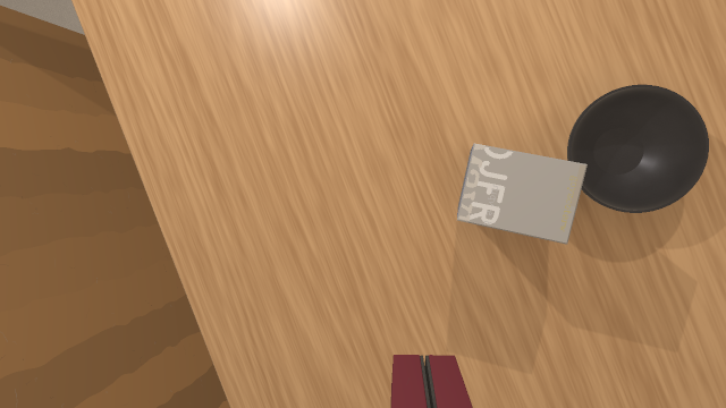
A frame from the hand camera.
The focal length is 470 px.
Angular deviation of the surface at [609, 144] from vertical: 90 deg
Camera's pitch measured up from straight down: 13 deg
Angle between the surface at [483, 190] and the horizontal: 0 deg
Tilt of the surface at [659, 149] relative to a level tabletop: 41 deg
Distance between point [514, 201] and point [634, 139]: 0.15 m
